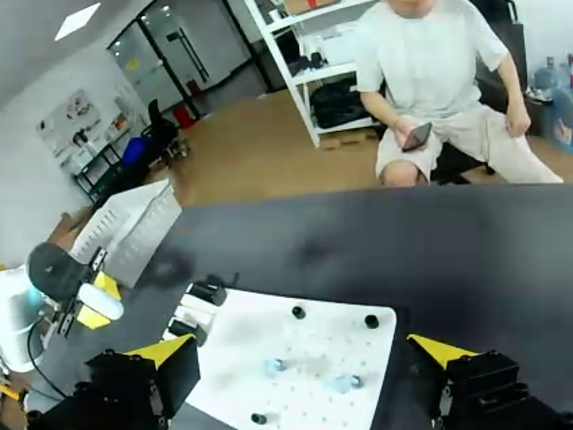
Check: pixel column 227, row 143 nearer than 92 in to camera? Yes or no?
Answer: no
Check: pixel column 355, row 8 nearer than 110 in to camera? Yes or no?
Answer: yes
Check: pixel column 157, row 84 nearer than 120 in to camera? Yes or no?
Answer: no
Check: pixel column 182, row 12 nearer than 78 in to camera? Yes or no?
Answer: no
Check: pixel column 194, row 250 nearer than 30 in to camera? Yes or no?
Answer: yes
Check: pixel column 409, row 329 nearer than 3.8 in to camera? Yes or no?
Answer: no
